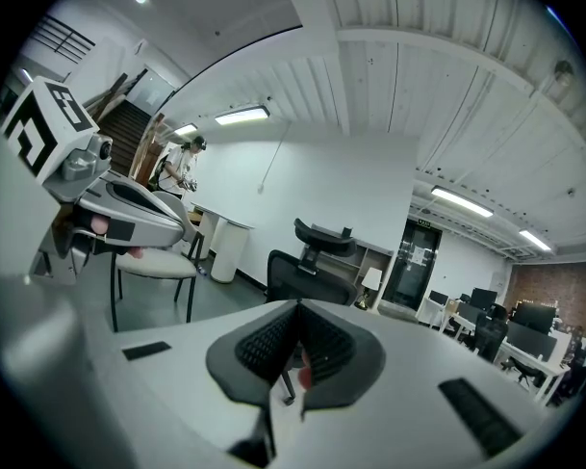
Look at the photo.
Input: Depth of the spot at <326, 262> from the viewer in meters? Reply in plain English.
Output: Depth: 1.54 m.
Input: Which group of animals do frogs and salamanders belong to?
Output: Amphibians
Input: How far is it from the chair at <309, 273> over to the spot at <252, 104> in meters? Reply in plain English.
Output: It's about 2.72 m.
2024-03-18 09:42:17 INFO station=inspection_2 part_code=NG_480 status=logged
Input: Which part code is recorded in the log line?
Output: NG_480
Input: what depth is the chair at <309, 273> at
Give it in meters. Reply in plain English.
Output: Depth: 0.69 m.
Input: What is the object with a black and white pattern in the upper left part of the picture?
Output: It is a white block bearing black and white square markers, mounted on a hand-held device.
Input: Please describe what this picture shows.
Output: The picture is a wide-angle view of a white-walled office with desks, chairs and monitors, seen from behind a dark gripper, with another gripper device at the left and a person standing in the background.
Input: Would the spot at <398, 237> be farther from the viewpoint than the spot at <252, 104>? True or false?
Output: False.
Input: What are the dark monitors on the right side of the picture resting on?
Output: The monitors are resting on white desks.
